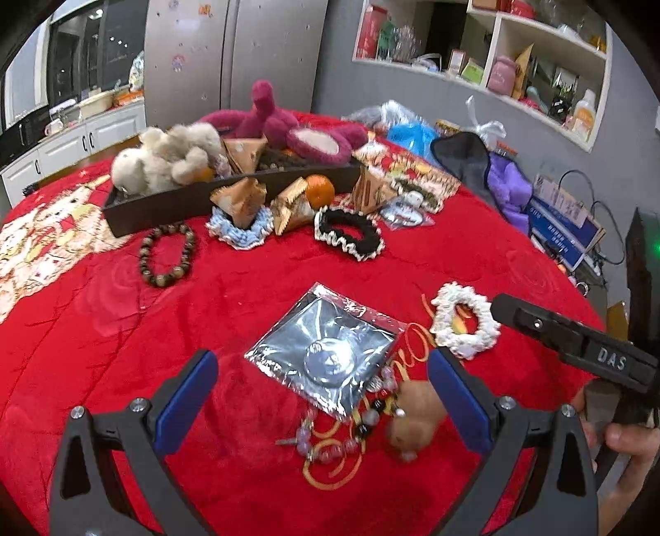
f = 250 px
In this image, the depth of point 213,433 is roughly 111 mm.
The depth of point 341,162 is 291 mm.
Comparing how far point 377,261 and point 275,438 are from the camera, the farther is point 377,261.
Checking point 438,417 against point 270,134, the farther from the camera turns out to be point 270,134.
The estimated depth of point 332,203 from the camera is 285 mm.
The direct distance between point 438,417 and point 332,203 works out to 241 mm.
